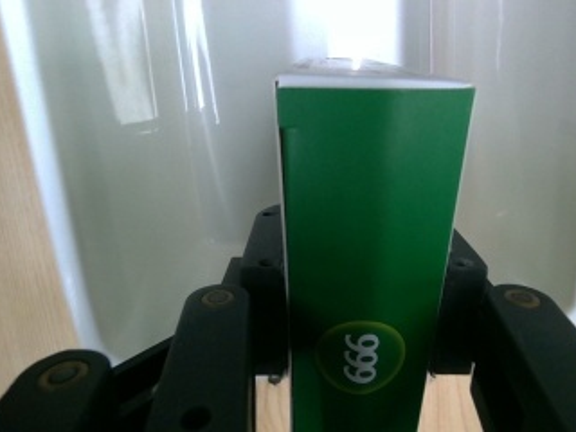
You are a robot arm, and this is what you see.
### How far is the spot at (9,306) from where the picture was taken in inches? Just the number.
11

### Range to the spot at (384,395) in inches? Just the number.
3

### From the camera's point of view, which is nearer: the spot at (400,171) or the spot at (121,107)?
spot at (400,171)

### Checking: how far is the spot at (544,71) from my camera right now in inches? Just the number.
9

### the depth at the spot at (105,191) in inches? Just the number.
10

